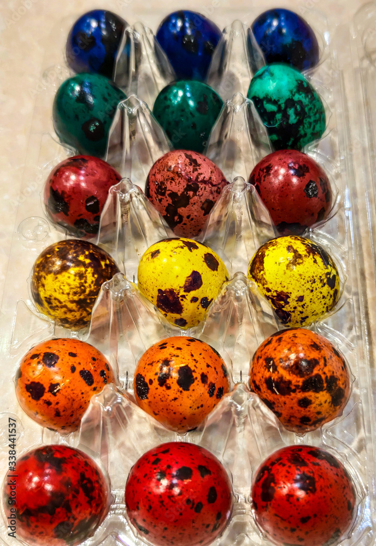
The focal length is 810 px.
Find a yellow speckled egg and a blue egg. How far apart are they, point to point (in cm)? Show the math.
Yellow speckled egg: pixel (295, 279), depth ≈ 23.3 cm
Blue egg: pixel (95, 42), depth ≈ 29.5 cm
Gap across the image ≈ 10.8 cm
Depth gap = 29.5 - 23.3 = 6.2 cm
Distance = √(gap across the image² + depth gap²) = √(10.8² + 6.2²) = 12.5 cm
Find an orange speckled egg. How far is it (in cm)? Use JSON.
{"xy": [300, 378], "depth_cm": 21.4}
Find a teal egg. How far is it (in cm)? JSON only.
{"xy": [287, 106], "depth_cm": 26.9}
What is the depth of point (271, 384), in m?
0.22
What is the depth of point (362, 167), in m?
0.29
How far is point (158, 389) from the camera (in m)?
0.22
